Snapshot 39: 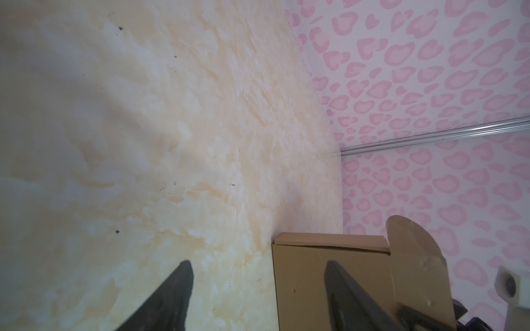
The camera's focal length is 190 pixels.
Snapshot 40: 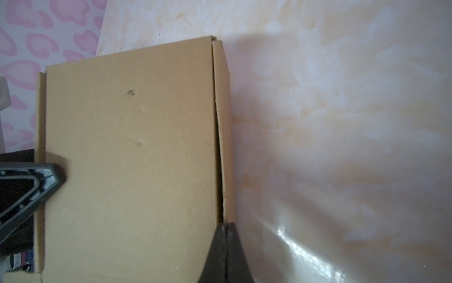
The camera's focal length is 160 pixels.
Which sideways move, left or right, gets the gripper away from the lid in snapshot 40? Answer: right
